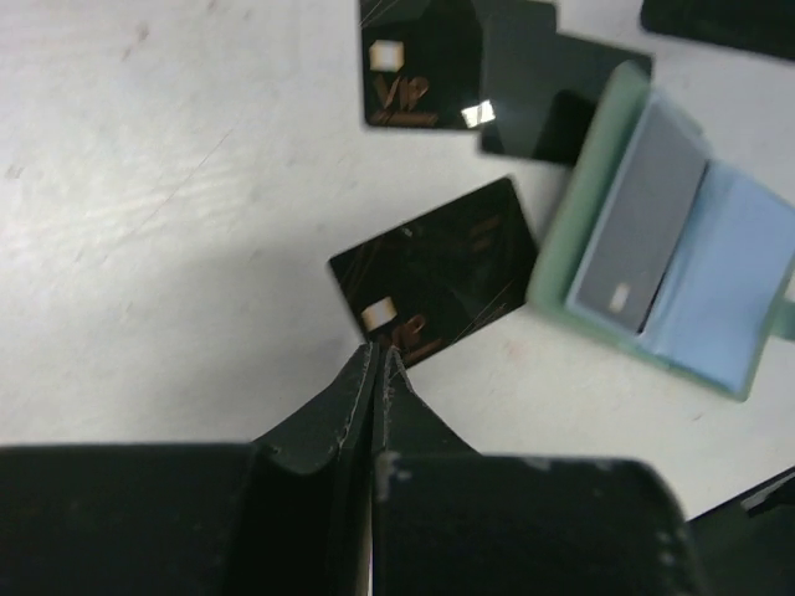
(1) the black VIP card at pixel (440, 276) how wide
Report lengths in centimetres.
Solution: 5.2 cm
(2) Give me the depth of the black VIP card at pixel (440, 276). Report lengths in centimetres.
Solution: 19.6 cm
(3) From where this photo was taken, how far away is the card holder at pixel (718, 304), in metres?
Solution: 0.233 m
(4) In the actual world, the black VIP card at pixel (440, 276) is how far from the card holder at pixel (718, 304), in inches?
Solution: 5.6 in
